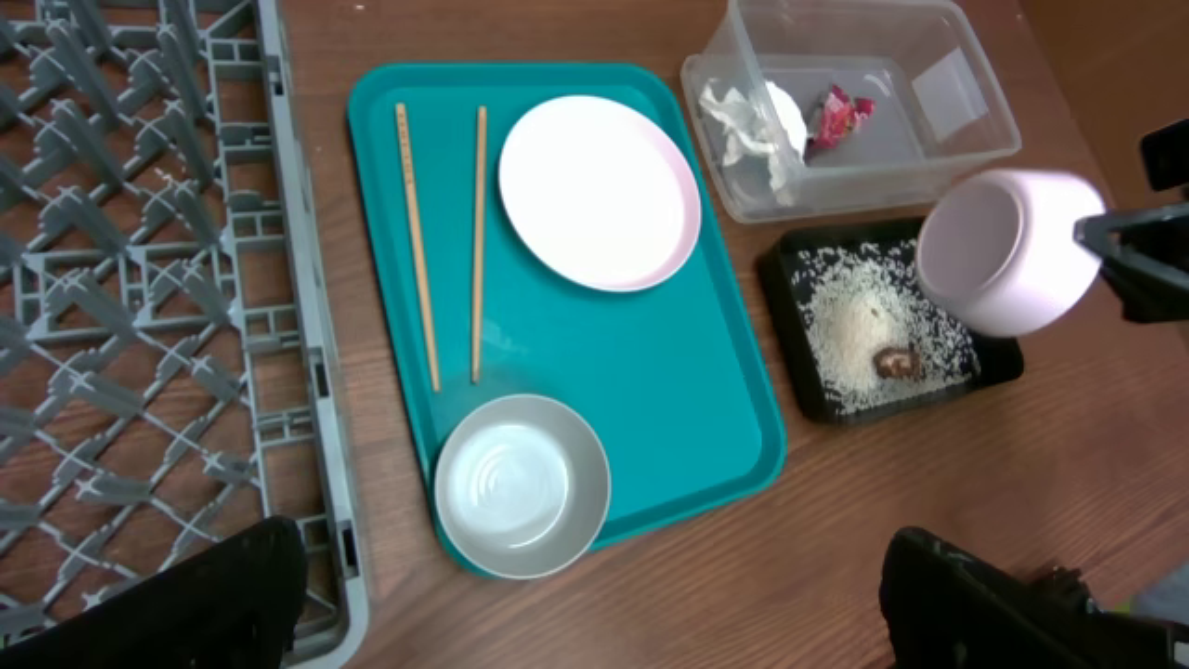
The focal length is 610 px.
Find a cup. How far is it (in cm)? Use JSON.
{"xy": [1006, 268], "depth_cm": 38.3}
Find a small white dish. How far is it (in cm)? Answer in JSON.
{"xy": [597, 175], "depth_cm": 54.1}
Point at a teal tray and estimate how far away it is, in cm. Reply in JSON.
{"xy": [645, 359], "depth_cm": 51.3}
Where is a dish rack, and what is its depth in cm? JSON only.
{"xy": [175, 430], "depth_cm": 37.6}
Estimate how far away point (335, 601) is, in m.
0.382
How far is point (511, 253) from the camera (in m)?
0.497
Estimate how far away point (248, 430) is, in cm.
39.1
